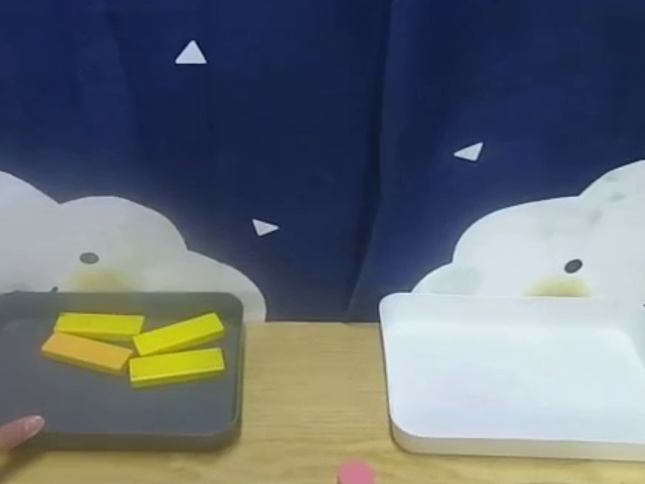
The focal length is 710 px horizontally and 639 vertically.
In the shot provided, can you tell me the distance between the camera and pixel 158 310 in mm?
745

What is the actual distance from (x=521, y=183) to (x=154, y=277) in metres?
0.369

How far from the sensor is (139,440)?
2.035 ft

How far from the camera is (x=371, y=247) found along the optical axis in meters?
0.665

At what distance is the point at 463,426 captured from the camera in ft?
2.117

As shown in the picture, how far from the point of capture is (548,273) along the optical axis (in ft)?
2.363

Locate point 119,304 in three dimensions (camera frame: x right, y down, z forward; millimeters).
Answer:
(-216, 74, 737)

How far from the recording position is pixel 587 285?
2.385 feet

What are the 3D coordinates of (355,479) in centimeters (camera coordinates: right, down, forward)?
(2.5, 21.4, 58.4)

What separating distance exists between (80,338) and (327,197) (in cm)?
29.1

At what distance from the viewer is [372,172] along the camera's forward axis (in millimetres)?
615

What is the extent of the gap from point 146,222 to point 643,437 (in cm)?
48.8

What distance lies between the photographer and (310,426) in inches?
25.34

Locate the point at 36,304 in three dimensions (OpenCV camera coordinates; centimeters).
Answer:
(-30.2, 7.3, 72.9)

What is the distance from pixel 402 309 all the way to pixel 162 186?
274 mm

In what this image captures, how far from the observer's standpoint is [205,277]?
0.712 metres

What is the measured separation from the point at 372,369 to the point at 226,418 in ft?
0.491
